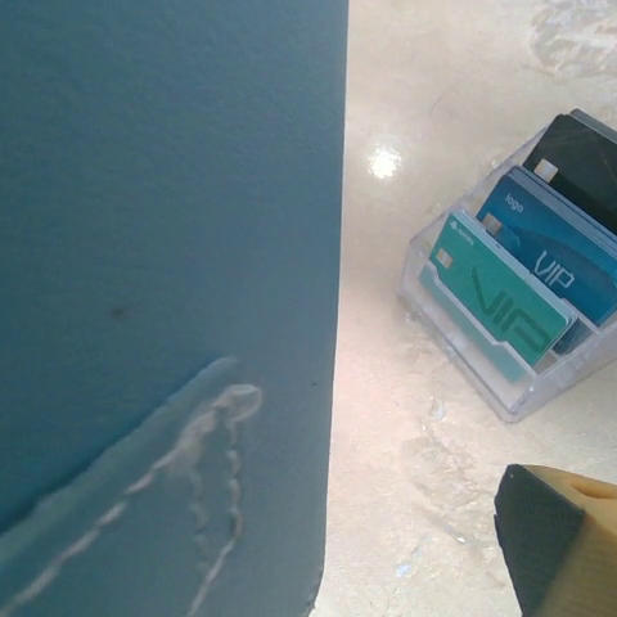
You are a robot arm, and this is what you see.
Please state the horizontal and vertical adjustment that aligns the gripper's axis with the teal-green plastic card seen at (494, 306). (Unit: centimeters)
13.2cm right / 5.0cm down
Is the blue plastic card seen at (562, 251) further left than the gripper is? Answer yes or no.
no
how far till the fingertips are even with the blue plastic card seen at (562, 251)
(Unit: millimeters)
168mm
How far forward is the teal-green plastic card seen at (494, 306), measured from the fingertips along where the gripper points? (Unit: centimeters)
17.5cm
